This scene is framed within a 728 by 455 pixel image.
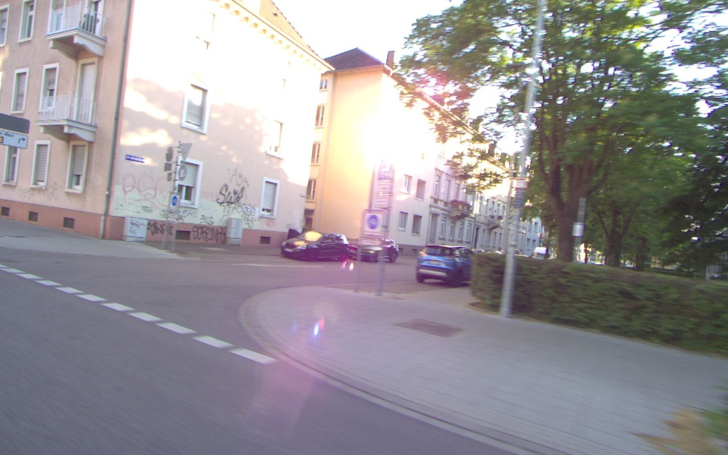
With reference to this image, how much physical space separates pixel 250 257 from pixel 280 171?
7.34 metres

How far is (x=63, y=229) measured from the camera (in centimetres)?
1842

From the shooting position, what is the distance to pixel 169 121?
61.3ft

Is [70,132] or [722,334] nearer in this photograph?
[722,334]

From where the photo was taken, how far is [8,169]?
21.4 metres

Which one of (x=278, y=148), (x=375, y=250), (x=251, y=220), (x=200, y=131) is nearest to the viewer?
(x=375, y=250)

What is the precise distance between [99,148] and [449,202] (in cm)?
3242

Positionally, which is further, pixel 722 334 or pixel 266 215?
pixel 266 215

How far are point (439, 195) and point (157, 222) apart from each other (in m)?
28.3

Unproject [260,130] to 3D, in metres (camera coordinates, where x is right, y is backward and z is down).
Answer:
(-5.59, -23.51, -5.02)

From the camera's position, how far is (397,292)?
13.5m

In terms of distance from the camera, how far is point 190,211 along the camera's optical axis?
789 inches

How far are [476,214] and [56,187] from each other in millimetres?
40872

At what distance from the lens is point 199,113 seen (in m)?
20.1

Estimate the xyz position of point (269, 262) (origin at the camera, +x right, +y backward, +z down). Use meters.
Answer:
(-4.04, -18.57, 1.43)

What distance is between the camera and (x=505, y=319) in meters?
9.35

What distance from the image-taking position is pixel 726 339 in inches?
313

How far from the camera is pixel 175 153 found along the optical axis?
19.1m

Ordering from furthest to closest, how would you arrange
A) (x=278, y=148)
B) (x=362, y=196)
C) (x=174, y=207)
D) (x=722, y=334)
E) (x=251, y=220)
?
(x=362, y=196), (x=278, y=148), (x=251, y=220), (x=174, y=207), (x=722, y=334)

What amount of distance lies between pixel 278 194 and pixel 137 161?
8.75 m

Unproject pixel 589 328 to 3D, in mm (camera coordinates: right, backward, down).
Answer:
(4581, -8955, 1990)

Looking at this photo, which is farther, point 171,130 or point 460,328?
point 171,130

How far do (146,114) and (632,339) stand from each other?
1802 centimetres
